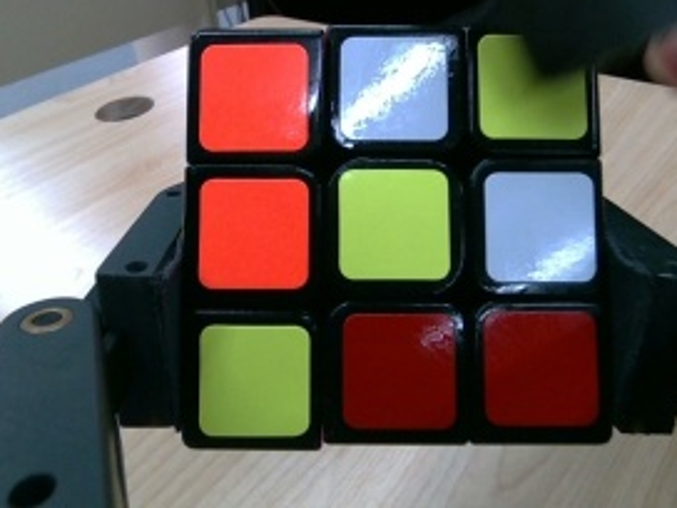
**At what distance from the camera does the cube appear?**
76 mm

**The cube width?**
15 mm

